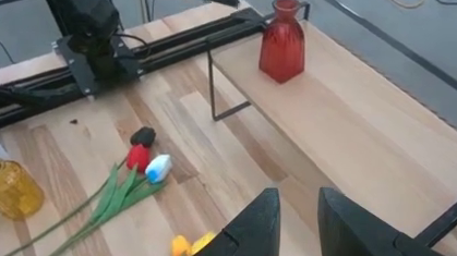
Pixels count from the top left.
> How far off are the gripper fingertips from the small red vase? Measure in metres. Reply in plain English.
0.416 m away.
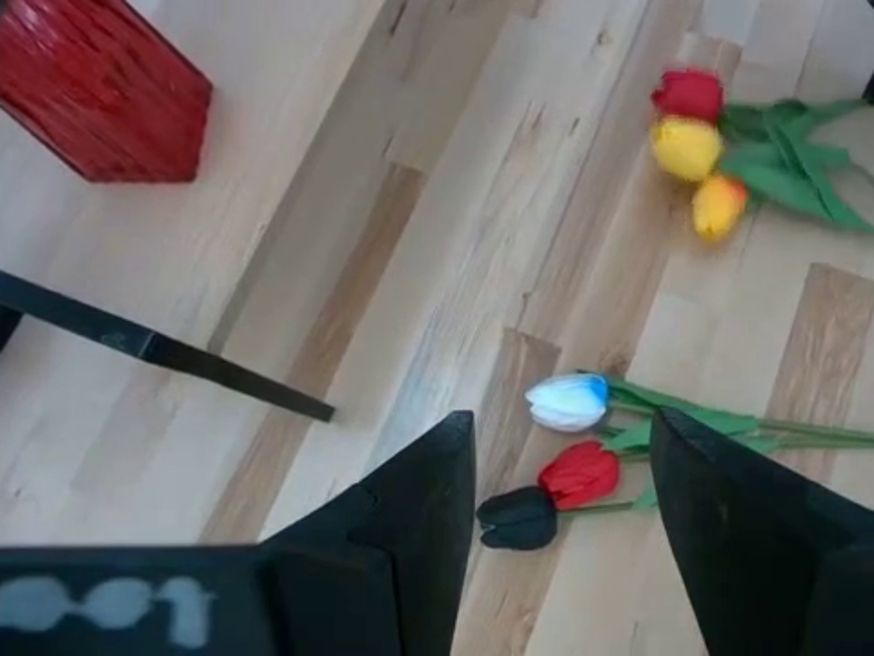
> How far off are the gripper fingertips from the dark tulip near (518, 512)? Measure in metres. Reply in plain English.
0.232 m away.
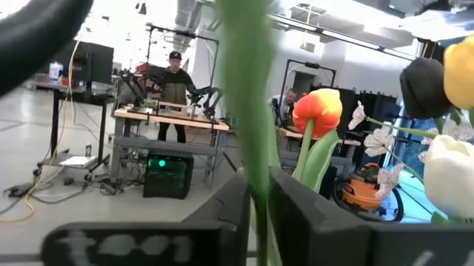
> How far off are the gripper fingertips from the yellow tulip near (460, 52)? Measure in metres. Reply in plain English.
0.142 m away.
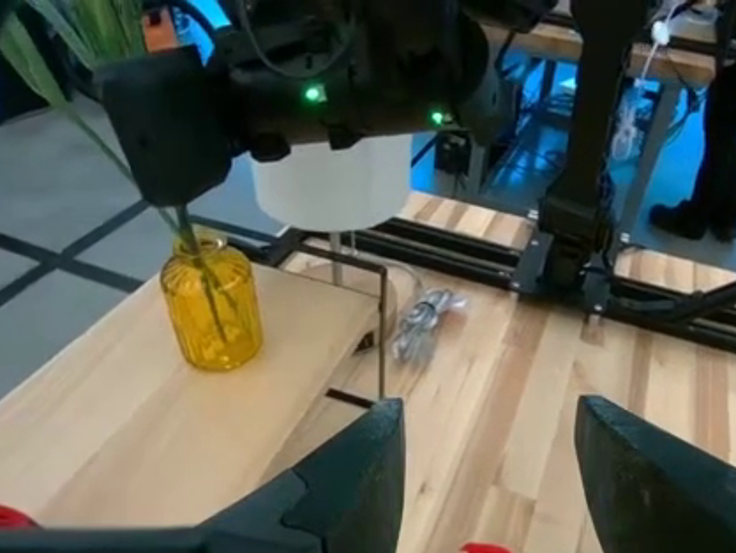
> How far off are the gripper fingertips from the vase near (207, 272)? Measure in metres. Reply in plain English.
0.327 m away.
